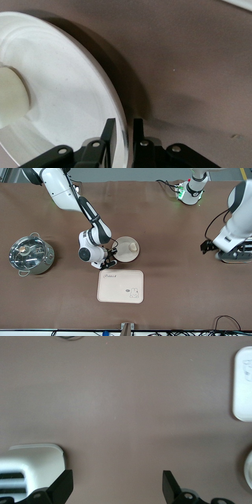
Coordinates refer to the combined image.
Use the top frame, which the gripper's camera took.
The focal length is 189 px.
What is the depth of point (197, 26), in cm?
12.2
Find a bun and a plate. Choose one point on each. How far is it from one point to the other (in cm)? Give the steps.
Bun: at (1, 97), depth ~ 18.8 cm
Plate: at (66, 89), depth ~ 17.9 cm
Offset in the image plane ~ 7.0 cm
Depth offset = 18.8 - 17.9 = 0.9 cm
Distance = sqrt(offset in the image plane**2 + depth offset**2) = sqrt(7.0**2 + 0.9**2) = 7.1 cm
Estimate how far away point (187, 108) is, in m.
0.14
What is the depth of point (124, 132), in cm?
13.7
